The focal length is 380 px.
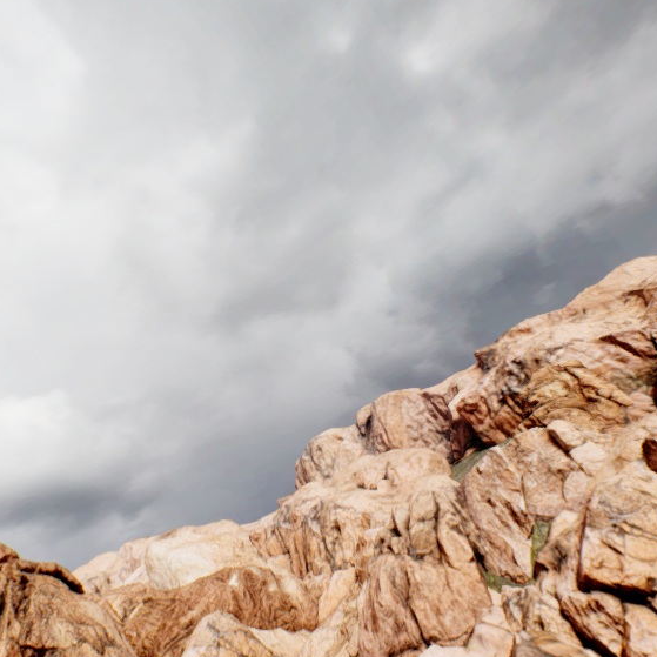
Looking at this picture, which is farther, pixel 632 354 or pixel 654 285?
pixel 654 285

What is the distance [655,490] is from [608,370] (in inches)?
484

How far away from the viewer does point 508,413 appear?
8070 centimetres

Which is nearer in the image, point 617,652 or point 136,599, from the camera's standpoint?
point 617,652

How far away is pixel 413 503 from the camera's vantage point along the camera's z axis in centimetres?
3247

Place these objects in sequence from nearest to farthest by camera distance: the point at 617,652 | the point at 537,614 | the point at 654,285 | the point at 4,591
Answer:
the point at 617,652
the point at 537,614
the point at 4,591
the point at 654,285

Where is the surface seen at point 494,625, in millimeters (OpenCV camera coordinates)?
(9994, 18069, 23610)

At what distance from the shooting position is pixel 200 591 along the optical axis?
46.9 metres

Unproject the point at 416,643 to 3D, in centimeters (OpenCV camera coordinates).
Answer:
(610, 2210, 2705)

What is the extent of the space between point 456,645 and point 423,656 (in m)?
2.25

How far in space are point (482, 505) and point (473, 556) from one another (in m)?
4.10

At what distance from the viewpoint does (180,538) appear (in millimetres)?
63120

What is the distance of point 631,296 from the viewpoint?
7800 cm

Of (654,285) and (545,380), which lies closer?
(545,380)

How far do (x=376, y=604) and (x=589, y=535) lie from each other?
631 inches

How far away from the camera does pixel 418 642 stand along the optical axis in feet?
88.7

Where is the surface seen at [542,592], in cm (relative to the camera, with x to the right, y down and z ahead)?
(1270, 1579, 2329)

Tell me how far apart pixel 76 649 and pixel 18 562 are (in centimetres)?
1356

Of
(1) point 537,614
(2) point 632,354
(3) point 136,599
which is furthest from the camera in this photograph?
(3) point 136,599

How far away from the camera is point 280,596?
51300 mm

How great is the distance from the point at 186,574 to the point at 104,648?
21035mm

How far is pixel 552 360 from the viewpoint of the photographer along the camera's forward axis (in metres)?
75.6

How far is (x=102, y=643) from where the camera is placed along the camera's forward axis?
36.6m
